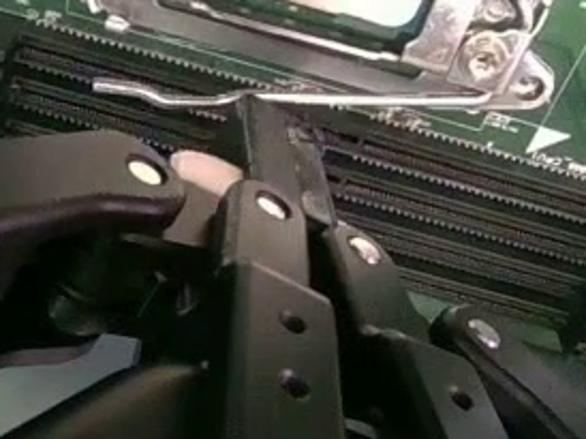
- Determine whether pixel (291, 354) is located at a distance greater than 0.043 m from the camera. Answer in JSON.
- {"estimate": true}
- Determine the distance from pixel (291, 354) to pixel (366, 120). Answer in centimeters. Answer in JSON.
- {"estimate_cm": 9.5}
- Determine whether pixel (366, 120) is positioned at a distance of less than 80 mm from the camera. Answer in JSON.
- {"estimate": false}
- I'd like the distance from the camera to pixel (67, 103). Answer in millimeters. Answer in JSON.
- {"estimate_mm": 172}
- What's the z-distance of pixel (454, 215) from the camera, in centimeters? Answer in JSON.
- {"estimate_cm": 18.7}
